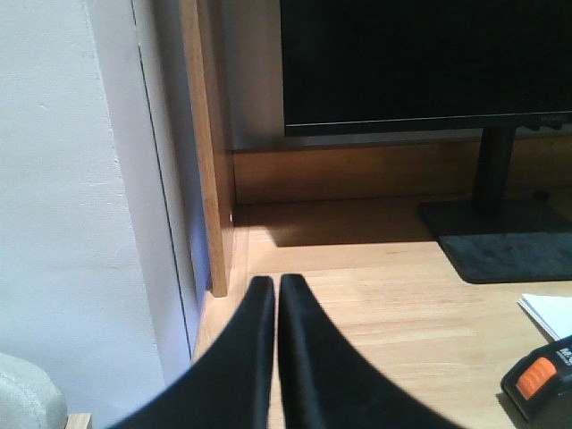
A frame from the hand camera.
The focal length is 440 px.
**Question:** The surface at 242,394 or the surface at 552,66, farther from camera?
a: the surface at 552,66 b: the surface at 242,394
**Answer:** a

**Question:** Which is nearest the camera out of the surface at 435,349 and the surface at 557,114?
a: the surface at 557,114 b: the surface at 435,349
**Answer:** b

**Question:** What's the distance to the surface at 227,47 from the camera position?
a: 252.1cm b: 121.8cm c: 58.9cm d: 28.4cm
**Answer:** c

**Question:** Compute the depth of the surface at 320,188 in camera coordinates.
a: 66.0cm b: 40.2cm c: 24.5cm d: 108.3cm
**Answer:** a

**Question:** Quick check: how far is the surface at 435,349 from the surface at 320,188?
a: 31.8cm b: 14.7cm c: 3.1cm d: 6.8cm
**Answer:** a

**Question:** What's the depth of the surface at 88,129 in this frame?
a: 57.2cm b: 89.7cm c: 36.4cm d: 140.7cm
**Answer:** c

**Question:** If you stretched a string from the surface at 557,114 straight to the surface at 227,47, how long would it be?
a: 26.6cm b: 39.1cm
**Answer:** b

